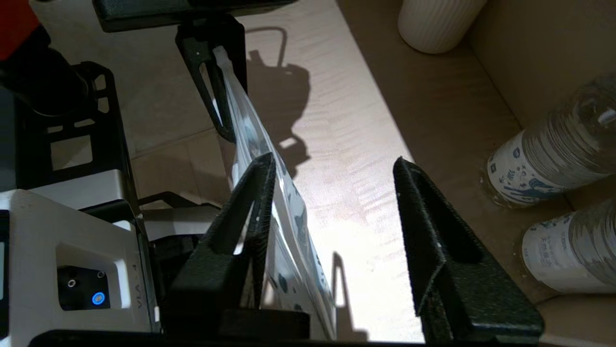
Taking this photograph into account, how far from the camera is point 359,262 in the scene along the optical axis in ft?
1.033

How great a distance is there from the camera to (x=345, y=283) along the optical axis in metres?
0.307

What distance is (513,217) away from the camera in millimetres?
340

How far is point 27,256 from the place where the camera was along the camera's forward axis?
0.235 m

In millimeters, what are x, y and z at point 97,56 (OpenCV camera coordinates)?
(-913, -508, 1322)

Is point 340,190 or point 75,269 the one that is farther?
point 75,269

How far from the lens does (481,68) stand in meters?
0.414

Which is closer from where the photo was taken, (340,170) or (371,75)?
(340,170)

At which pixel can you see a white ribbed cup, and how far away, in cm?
[438, 21], 37.5 cm

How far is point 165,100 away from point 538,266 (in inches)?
51.20

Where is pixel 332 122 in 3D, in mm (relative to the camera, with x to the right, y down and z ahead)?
(26, -63, 372)

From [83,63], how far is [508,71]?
67.2 centimetres

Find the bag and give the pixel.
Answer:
(289, 211)

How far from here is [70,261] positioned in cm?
33.2

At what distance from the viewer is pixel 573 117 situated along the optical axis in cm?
23.3

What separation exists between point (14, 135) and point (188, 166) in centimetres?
64.7

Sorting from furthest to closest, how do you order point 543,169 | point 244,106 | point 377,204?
point 377,204, point 543,169, point 244,106

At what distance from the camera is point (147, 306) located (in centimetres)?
42.8

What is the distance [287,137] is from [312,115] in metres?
0.041
